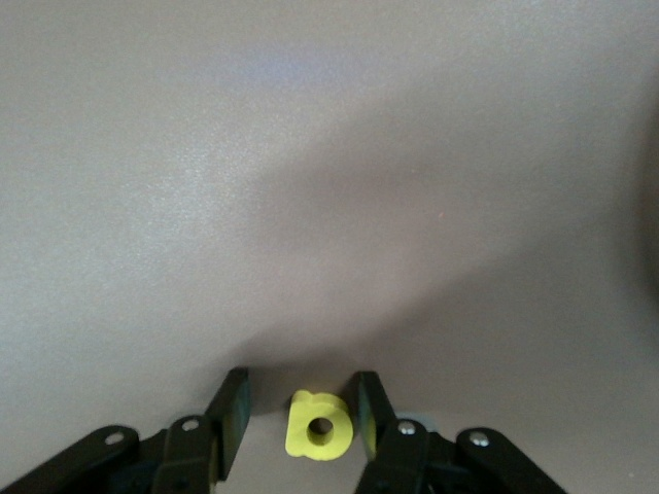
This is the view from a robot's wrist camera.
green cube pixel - Not in this picture
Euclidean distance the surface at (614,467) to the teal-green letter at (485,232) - No teal-green letter visible
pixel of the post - Not in this picture
yellow round-bodied letter position in the image - (320,425)
